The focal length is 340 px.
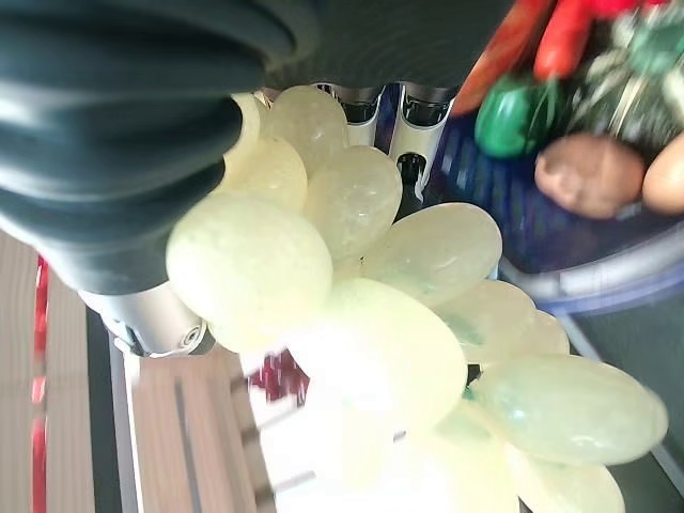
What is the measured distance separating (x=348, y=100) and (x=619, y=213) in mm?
370

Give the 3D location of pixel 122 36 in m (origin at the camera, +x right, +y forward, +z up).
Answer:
(-0.025, 0.041, 0.029)

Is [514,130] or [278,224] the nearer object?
[278,224]

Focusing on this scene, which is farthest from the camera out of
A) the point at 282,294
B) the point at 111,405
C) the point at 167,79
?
the point at 111,405

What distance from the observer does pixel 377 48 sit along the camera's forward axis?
7.2cm

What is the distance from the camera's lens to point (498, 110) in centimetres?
39.2

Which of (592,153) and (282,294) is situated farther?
(592,153)

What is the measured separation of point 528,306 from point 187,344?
9.2 cm

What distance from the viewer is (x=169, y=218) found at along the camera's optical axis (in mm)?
61

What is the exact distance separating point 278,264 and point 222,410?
514 mm

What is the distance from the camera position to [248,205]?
0.216 feet

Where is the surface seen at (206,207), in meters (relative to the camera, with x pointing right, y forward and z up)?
(-0.023, 0.064, 0.013)

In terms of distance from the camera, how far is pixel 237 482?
47.7 cm

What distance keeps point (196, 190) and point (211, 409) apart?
51.0cm

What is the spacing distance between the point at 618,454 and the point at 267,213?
9.0 centimetres

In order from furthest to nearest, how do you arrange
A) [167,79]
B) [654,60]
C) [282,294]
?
[654,60], [282,294], [167,79]

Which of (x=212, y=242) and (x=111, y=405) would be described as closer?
(x=212, y=242)

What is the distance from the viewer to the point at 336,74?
7.9 centimetres

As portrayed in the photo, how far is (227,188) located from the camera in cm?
7.9

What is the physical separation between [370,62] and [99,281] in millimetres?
72

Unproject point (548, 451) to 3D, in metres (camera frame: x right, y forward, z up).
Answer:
(0.049, 0.076, -0.039)

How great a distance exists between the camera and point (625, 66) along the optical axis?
1.096ft

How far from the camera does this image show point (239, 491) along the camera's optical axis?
0.473 meters
